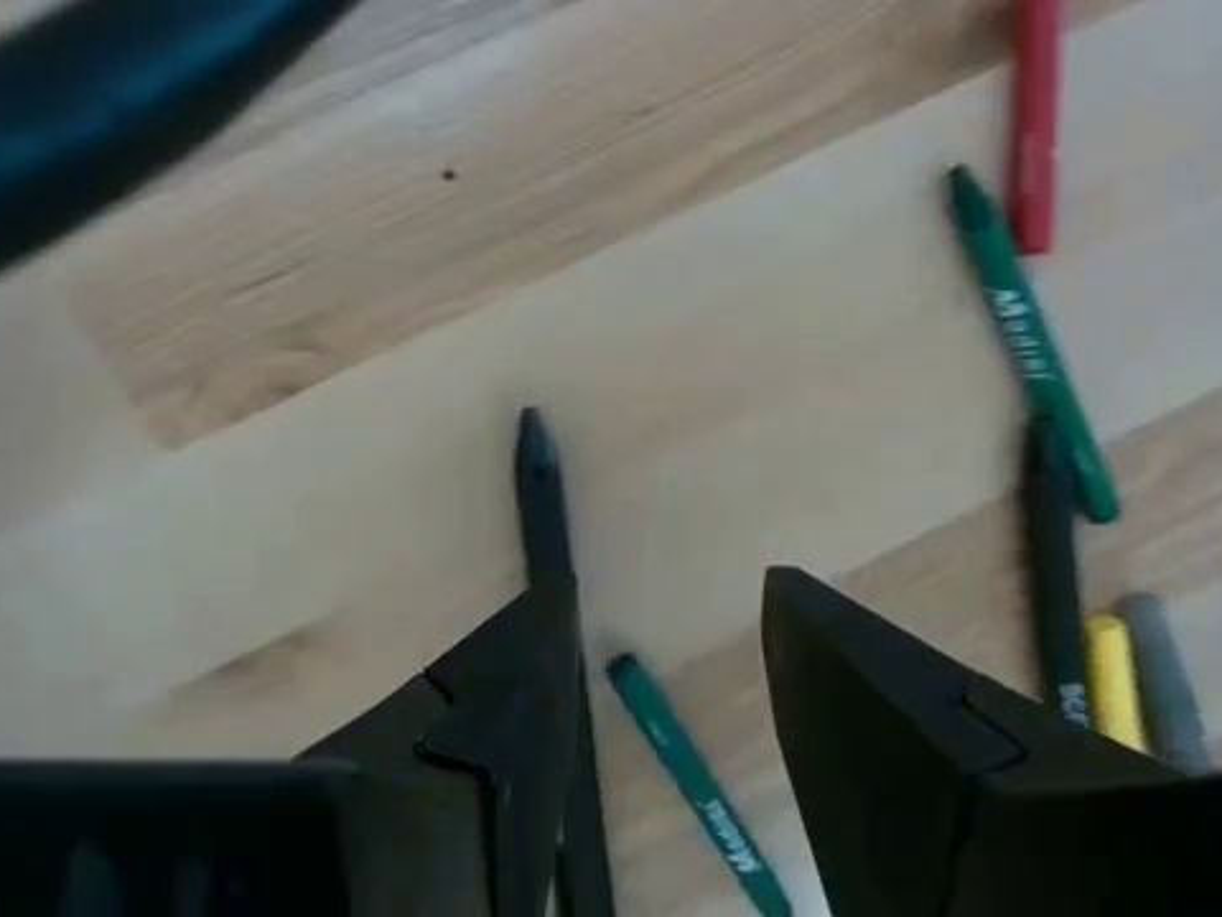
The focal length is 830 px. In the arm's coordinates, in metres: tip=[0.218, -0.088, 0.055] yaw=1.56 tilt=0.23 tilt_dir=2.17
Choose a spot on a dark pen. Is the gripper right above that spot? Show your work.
Dark pen: at (538, 487)
Where the gripper would land: (590, 488)
Error right in the image ≈ -0.012 m
Error up in the image ≈ 0.002 m
Image right, in the arm's axes = (cos(yaw), sin(yaw)) = (cos(1.56), sin(1.56)) = (0.011, 1.000)
Image up, in the arm's axes = (-sin(yaw), cos(yaw)) = (-1.000, 0.011)
Move = error right · image right + error up · image up = -0.012 · (0.011, 1.000) + 0.002 · (-1.000, 0.011) = (-0.002, -0.012) m
Target = tip + move = (0.218, -0.088) + (-0.002, -0.012) = (0.216, -0.100) m
Length of the move = √((-0.002)² + (-0.012)²) = 0.012 m
Lined up (within 0.02 m)? 0.012 < 0.02, so yes
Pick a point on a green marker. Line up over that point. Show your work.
Green marker: at (675, 760)
Where the gripper would land: (590, 488)
Error right in the image ≈ 0.018 m
Error up in the image ≈ -0.063 m
Image right, in the arm's axes = (cos(yaw), sin(yaw)) = (cos(1.56), sin(1.56)) = (0.011, 1.000)
Image up, in the arm's axes = (-sin(yaw), cos(yaw)) = (-1.000, 0.011)
Move = error right · image right + error up · image up = 0.018 · (0.011, 1.000) + (-0.063) · (-1.000, 0.011) = (0.063, 0.017) m
Target = tip + move = (0.218, -0.088) + (0.063, 0.017) = (0.281, -0.071) m
Length of the move = √(0.063² + 0.017²) = 0.065 m
Lined up before moving (within 0.02 m)? 0.065 ≥ 0.02, so no
